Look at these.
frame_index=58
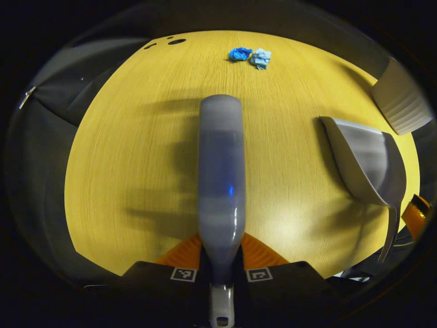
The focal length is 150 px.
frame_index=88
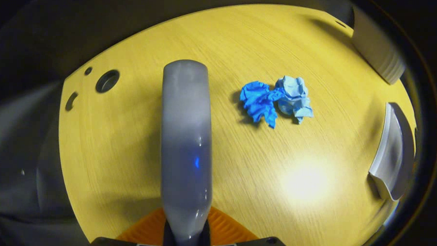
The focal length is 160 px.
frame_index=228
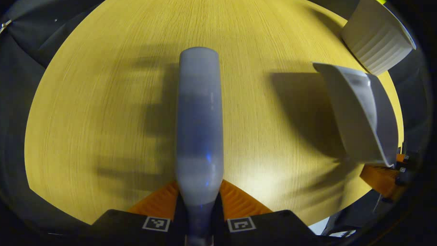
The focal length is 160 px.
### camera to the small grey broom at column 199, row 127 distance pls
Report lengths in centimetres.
9.9

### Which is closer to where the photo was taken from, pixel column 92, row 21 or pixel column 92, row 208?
pixel column 92, row 208

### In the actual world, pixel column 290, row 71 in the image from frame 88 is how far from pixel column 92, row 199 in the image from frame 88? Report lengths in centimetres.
32.1

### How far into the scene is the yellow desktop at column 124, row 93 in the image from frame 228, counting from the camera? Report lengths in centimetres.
15.3

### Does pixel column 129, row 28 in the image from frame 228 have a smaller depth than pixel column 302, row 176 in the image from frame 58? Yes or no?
No.

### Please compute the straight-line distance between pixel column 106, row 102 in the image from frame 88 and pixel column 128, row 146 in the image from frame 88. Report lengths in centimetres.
8.7

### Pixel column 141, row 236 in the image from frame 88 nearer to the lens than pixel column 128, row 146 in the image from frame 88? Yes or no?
Yes.

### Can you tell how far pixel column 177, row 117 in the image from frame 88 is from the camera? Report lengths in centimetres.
10.3

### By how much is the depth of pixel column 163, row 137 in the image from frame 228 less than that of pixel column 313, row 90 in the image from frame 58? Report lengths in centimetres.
2.2

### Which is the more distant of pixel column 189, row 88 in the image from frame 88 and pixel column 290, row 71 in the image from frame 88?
pixel column 290, row 71 in the image from frame 88

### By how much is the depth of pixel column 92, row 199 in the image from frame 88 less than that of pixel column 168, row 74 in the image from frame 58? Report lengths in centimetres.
6.2

